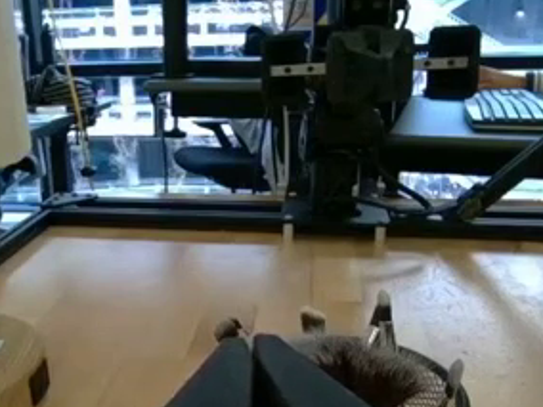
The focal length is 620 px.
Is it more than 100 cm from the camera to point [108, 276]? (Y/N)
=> N
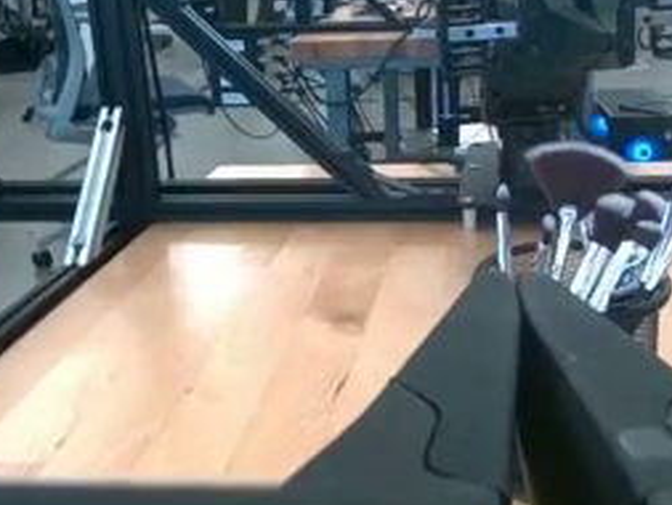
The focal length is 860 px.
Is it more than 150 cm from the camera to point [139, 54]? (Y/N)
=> N
